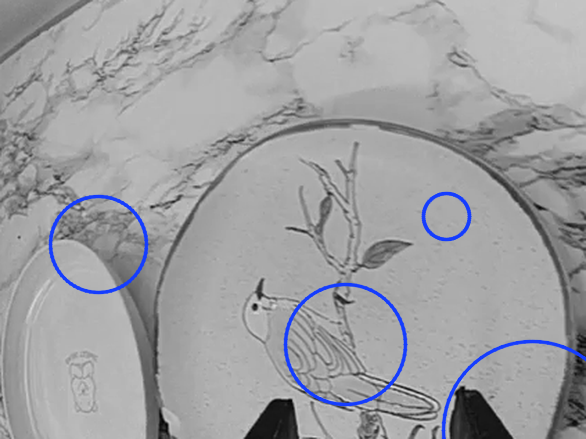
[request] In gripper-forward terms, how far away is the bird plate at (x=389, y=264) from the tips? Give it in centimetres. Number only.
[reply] 9.9
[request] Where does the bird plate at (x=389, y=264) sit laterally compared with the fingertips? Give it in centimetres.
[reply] 0.8 right
